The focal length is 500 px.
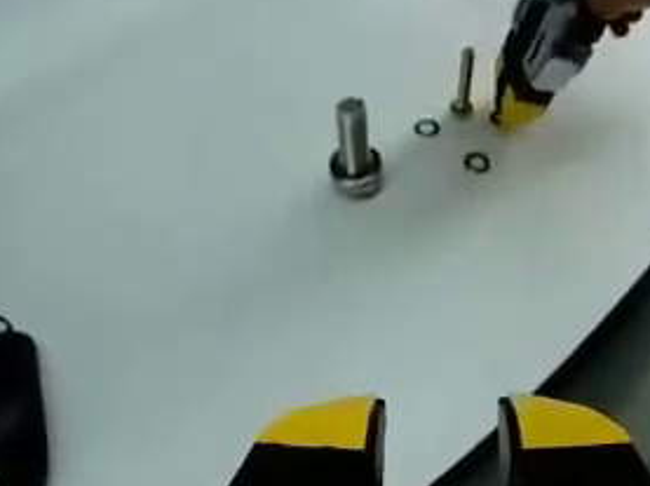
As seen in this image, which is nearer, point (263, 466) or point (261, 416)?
point (263, 466)

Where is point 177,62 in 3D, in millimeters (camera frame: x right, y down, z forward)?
(-154, -172, 458)

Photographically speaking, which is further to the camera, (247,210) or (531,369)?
(247,210)

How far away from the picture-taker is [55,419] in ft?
0.890

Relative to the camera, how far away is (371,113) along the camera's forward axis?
1.251 feet

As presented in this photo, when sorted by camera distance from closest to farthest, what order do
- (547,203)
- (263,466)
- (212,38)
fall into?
(263,466), (547,203), (212,38)

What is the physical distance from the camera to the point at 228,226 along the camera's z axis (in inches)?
13.24

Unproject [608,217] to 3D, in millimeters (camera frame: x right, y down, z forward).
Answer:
(192, -14, 299)

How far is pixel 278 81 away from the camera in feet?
1.373

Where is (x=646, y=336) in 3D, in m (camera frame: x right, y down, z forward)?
(0.194, 0.065, 0.258)

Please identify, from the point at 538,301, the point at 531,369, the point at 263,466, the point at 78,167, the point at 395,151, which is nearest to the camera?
the point at 263,466

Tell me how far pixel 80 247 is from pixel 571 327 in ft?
1.110

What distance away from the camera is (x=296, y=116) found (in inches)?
15.32

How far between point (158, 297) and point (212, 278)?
0.129 ft

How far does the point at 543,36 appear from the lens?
262 mm

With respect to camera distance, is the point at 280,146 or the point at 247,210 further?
the point at 280,146

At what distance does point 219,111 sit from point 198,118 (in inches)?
0.76

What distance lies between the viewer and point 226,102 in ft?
1.351

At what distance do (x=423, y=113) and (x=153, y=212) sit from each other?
0.722ft

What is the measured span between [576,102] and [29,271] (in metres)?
0.463

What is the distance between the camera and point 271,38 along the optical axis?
0.459 m

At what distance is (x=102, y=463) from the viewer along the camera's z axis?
254 millimetres

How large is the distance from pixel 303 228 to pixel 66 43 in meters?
0.433
